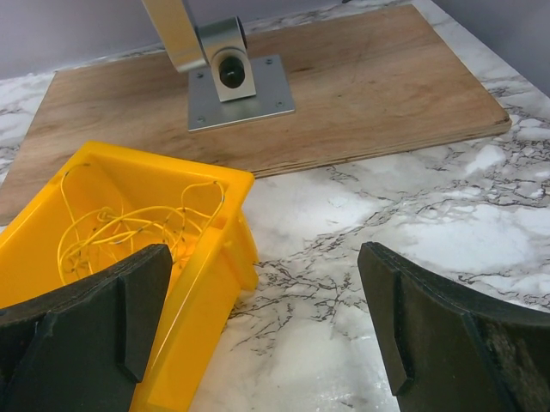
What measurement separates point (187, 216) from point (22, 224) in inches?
3.39

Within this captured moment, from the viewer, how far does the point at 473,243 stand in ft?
0.74

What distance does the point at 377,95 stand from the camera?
310 millimetres

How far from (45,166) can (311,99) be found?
254 millimetres

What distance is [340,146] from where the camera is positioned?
0.28 meters

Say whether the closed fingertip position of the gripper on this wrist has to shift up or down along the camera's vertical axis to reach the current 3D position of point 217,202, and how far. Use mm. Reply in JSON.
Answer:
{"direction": "up", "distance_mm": 23}

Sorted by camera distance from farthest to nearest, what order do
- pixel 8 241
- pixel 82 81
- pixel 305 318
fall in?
pixel 82 81 → pixel 305 318 → pixel 8 241

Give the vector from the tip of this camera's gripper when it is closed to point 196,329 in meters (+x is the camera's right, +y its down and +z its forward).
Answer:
(-0.034, 0.041, 0.019)

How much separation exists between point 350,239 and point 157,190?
133 mm

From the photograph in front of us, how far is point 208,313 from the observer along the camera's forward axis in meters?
0.18

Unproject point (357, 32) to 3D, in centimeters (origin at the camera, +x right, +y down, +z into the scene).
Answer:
(9.1, -19.9, 37.8)

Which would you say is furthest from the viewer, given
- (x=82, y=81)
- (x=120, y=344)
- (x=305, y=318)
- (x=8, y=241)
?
(x=82, y=81)

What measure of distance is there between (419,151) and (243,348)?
0.677ft

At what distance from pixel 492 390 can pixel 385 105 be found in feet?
0.91

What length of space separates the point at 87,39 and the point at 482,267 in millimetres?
515

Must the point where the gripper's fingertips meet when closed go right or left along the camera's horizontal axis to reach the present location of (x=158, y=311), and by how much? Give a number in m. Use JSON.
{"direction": "left", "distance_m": 0.041}

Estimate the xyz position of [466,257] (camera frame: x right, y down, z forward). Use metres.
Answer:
(0.124, 0.033, 0.220)

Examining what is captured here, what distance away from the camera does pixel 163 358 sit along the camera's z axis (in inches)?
5.28

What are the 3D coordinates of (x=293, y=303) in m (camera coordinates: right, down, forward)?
(0.010, 0.061, 0.216)

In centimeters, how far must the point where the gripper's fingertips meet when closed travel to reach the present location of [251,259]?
7.3

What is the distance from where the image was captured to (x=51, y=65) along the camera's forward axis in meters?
0.46

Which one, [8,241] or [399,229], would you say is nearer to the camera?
[8,241]

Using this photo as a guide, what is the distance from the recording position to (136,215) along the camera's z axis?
0.743ft

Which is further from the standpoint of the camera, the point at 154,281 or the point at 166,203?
the point at 166,203

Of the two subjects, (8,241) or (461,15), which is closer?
(8,241)

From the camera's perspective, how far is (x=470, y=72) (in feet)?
1.03

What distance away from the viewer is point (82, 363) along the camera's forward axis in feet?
0.27
